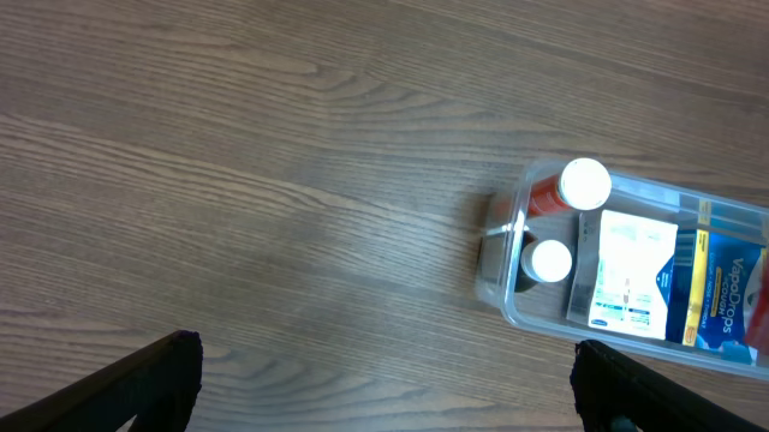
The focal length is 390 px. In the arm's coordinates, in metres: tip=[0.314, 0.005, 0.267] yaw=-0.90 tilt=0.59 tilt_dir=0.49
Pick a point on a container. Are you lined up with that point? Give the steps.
Container: at (535, 307)
Where the gripper would land: (347, 288)
Offset right in the image ~ 0.184 m
Offset up in the image ~ -0.019 m
Image right, in the arm's axes = (cos(yaw), sin(yaw)) = (cos(-0.90), sin(-0.90)) = (0.622, -0.783)
Image up, in the arm's axes = (-sin(yaw), cos(yaw)) = (0.783, 0.622)
Move = offset right * image right + offset up * image up = 0.184 * (0.622, -0.783) + (-0.019) * (0.783, 0.622) = (0.100, -0.156) m
New position = tip + move = (0.314, 0.005) + (0.100, -0.156) = (0.414, -0.151) m
Distance to move = sqrt(0.100**2 + (-0.156)**2) = 0.185 m
Lined up (within 0.02 m)? 0.185 >= 0.02, so no
